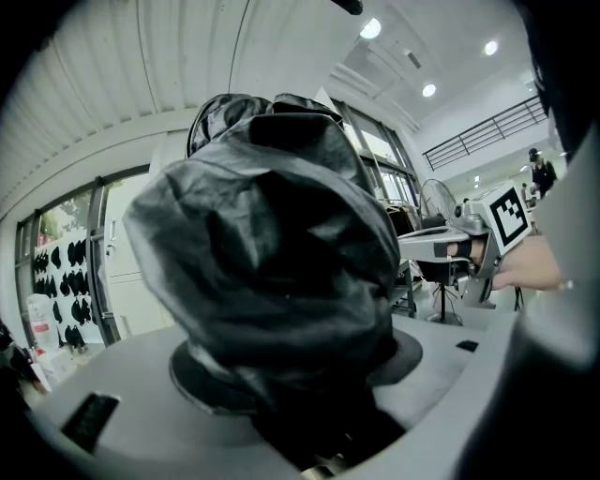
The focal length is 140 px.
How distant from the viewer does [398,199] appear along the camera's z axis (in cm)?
278.5

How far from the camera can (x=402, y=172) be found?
3191 mm

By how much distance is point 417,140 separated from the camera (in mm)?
3865

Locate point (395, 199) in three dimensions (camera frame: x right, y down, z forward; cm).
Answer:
(209.6, -89.9, 270.1)

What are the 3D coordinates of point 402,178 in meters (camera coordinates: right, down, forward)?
(2.781, -1.664, 3.153)

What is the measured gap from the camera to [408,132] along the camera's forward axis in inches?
150.09

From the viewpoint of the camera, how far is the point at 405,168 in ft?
10.740

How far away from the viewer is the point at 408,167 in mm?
3517

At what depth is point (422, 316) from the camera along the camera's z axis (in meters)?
1.237

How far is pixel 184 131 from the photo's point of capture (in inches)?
36.88

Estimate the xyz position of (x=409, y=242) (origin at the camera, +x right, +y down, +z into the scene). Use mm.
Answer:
(144, 3, 159)

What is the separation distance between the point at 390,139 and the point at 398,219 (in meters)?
3.802

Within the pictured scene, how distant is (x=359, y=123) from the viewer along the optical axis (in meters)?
2.991

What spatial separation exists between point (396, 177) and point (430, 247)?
3972 millimetres

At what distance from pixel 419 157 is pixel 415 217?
3956 millimetres
